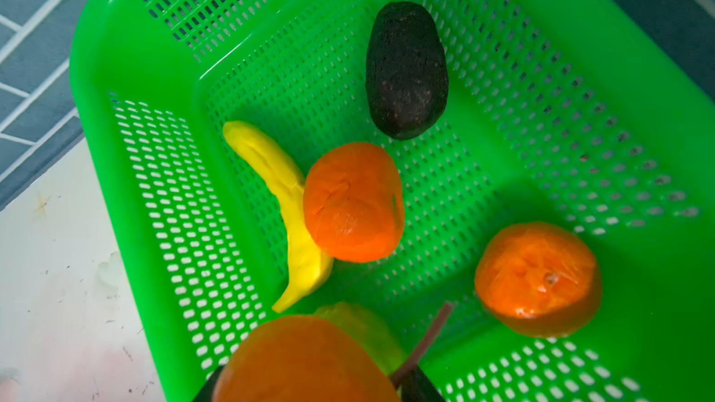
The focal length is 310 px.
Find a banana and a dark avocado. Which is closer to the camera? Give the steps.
Banana: pixel (284, 182), depth ≈ 22.8 cm
Dark avocado: pixel (406, 69), depth ≈ 19.0 cm
Compare the depths: 19.0 < 22.8
Closer: dark avocado
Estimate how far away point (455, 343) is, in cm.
21.2
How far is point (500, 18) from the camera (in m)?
0.167
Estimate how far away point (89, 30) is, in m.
0.229
